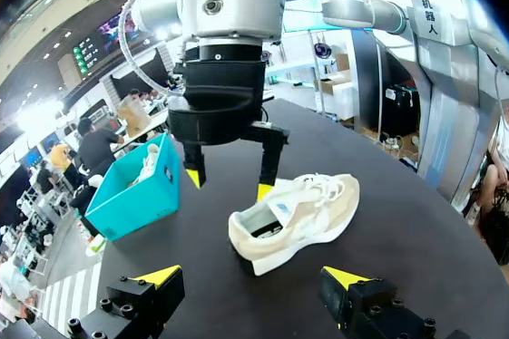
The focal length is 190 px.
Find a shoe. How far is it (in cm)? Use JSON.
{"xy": [304, 212], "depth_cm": 29.1}
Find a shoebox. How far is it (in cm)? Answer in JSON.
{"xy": [122, 206], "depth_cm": 46.4}
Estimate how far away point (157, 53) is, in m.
4.066
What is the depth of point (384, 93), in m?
1.479
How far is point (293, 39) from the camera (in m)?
3.128
